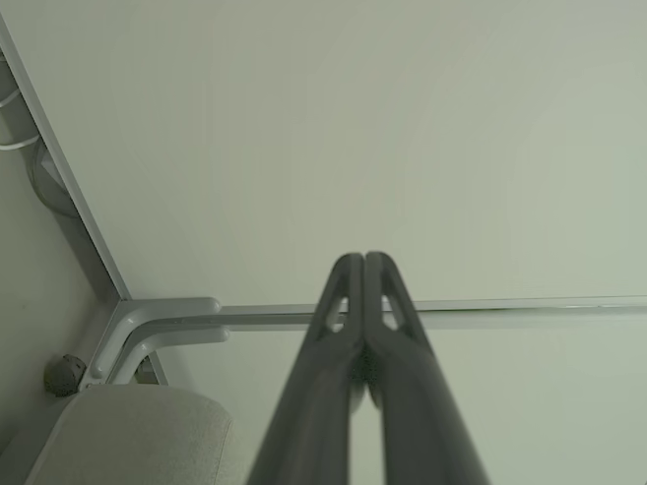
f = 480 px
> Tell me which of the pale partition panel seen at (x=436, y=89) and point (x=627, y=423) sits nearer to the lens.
the pale partition panel seen at (x=436, y=89)
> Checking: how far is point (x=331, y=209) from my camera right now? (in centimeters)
about 75.5 cm
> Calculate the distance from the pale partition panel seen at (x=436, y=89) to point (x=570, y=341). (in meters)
about 0.580 m
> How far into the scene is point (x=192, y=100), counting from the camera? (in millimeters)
about 667 mm
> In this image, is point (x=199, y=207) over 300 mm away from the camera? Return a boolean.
true
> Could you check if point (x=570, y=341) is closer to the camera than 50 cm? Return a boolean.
false
